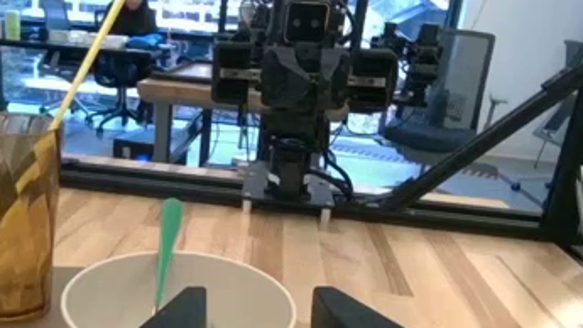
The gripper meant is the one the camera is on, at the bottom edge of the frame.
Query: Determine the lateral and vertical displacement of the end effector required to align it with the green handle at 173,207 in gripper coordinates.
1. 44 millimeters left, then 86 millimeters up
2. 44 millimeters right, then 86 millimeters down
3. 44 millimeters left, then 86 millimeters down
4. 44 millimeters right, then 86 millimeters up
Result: 3.
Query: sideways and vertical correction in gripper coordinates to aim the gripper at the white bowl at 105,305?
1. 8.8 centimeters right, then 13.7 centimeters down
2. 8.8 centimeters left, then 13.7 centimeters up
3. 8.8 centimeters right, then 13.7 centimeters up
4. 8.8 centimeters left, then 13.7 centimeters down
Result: 4.
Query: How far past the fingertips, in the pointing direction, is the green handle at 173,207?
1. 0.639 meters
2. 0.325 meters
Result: 2.
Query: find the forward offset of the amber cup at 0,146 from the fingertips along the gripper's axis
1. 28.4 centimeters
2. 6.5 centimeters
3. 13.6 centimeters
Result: 1.
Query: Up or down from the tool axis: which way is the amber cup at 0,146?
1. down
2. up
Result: 1.
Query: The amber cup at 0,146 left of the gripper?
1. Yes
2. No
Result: 1.
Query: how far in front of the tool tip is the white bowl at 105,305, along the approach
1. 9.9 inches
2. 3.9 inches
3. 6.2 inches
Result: 1.
